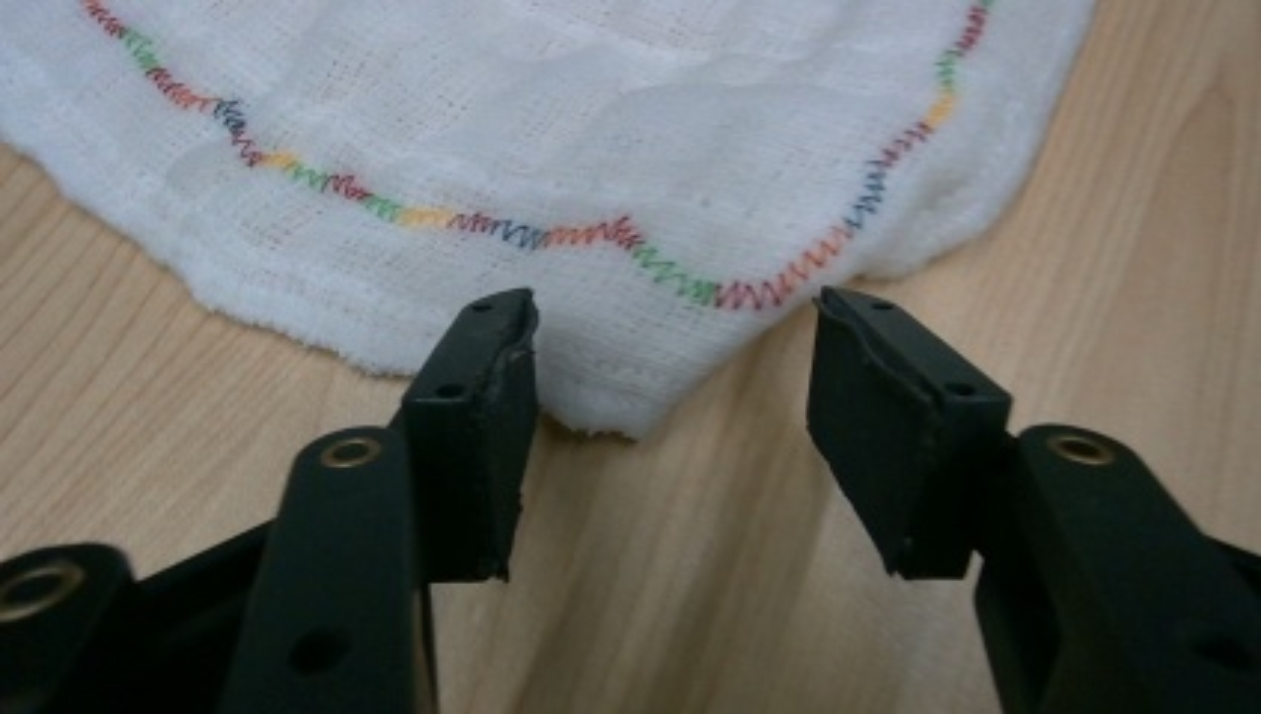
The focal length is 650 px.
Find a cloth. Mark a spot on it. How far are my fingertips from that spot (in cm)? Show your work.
Where the fingertips would meet: pixel (688, 368), depth: about 11.2 cm
Cloth: pixel (373, 159), depth: about 13.2 cm
Forward = object depth - fingertip depth = 13.2 - 11.2 = 2.0 cm
Right of the fingertips: about -6.3 cm
Down from the fingertips: about -4.3 cm
Total distance = sqrt(forward^2 + right^2 + down^2) = sqrt(2.0^2 + (-6.3)^2 + (-4.3)^2) = 7.9 cm
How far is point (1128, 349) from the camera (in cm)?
11.7
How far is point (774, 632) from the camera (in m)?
0.10
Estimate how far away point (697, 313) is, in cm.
10.8
